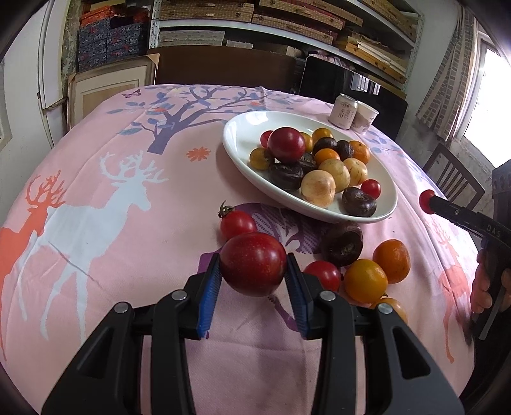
Prompt: A robot ignoring depth compares the image sizes of the stemmed tomato at pixel <237, 222> and the plum. Would it underestimate or overestimate the true size of the plum relative to the stemmed tomato at pixel <237, 222>?
Response: overestimate

Prompt: If the plum were picked up and set down right beside the stemmed tomato at pixel <237, 222>, would it have moved mostly toward the camera or away from the camera?
Response: away from the camera

Prompt: Putting the dark wrinkled fruit at pixel <342, 244> into the spot the plum currently occupies means moving it which way in the image, left or right?
Response: left

